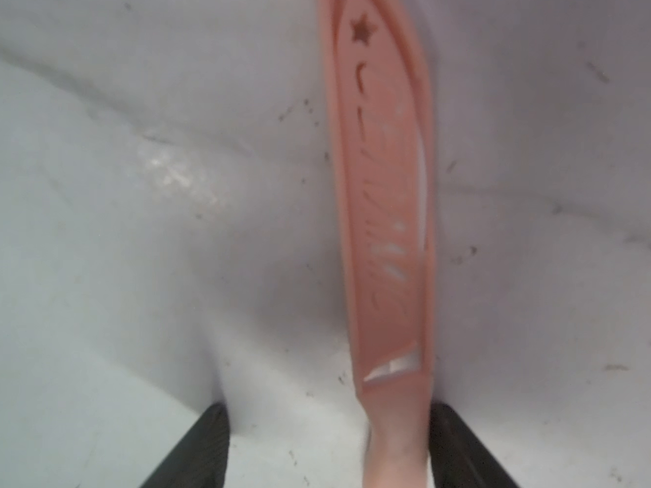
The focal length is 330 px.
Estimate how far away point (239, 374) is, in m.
0.089
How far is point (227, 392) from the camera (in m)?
0.091
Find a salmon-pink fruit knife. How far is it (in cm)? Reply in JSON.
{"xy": [377, 84], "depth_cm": 6.0}
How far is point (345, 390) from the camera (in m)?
0.091
